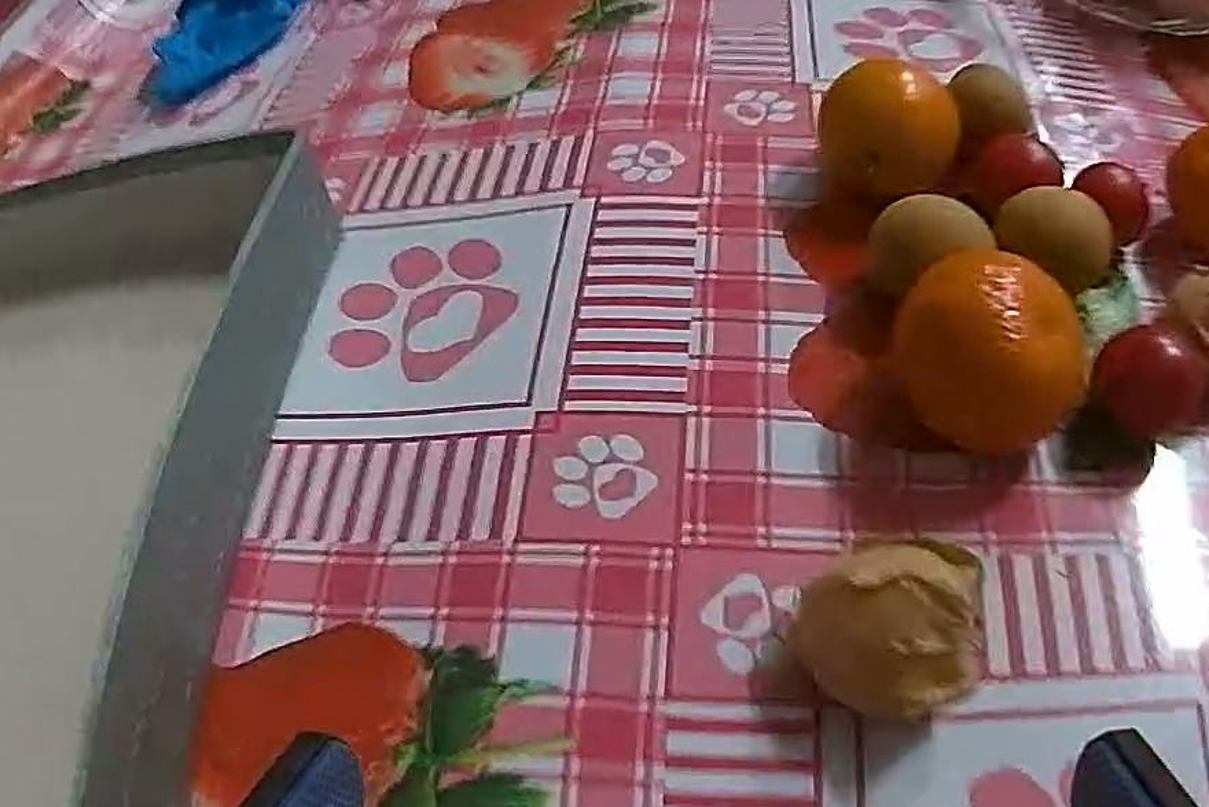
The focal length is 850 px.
In this photo, the way the papery tan fruit at (890, 627) must go, left or right, to reach the grey-rimmed white tray at (256, 277) is left.
The side of the image the papery tan fruit at (890, 627) must move toward to reach the blue cloth at (235, 2) is the left.
Pushing the papery tan fruit at (890, 627) to the blue cloth at (235, 2) moves it, in depth from the camera, farther
The way the grey-rimmed white tray at (256, 277) must go, vertically in the frame, to land at the papery tan fruit at (890, 627) is down.
Camera depth of the grey-rimmed white tray at (256, 277) relative to the blue cloth at (235, 2): closer.
The way the papery tan fruit at (890, 627) must go, vertically in the frame, to land at the blue cloth at (235, 2) is up.
